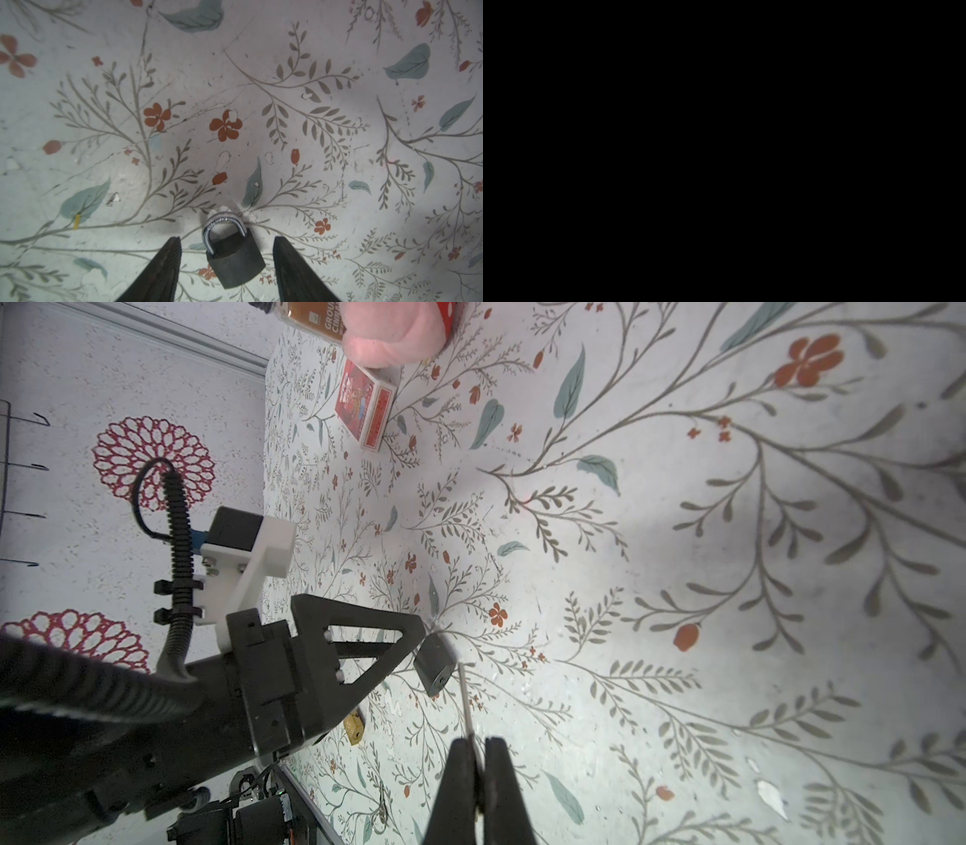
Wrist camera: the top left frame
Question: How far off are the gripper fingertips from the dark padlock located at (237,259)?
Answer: 17 mm.

